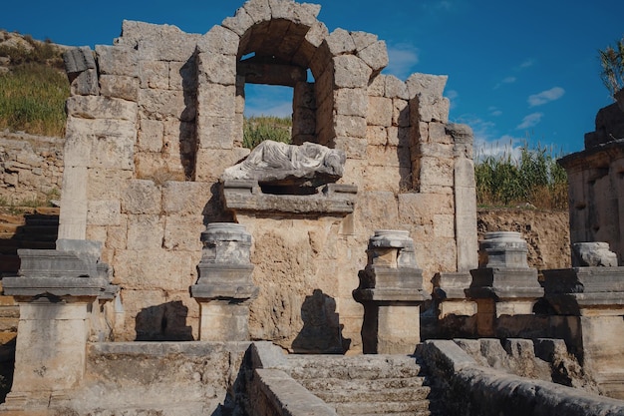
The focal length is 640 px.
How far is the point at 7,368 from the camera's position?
290 inches

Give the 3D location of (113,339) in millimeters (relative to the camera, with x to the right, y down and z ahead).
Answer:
(-2614, 1729, 8438)

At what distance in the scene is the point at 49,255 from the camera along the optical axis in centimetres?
619

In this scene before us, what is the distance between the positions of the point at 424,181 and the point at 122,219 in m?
4.77

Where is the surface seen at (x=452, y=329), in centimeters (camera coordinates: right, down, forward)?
(200, 173, 915)

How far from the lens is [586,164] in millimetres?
11414

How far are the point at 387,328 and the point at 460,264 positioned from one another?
123 inches

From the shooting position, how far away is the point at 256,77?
39.0ft

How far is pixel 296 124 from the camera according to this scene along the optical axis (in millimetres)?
11641

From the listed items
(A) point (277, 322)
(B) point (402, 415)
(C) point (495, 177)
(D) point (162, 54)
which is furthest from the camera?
(C) point (495, 177)

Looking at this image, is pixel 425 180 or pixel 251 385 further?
pixel 425 180

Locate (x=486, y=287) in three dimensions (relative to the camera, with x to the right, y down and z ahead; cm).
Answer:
(219, 100, 803)

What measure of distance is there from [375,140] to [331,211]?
2.46 metres

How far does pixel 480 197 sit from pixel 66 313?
13.3 metres

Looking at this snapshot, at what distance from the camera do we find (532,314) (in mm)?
7758

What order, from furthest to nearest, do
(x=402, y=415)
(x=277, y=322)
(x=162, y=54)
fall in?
(x=162, y=54)
(x=277, y=322)
(x=402, y=415)

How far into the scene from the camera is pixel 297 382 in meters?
5.61

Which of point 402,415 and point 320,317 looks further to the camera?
point 320,317

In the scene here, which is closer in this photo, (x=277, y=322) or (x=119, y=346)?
(x=119, y=346)

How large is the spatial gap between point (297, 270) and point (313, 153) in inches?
68.1

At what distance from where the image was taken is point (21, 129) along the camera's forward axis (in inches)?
812

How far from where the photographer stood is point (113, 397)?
622 cm

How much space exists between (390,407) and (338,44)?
6.50 m
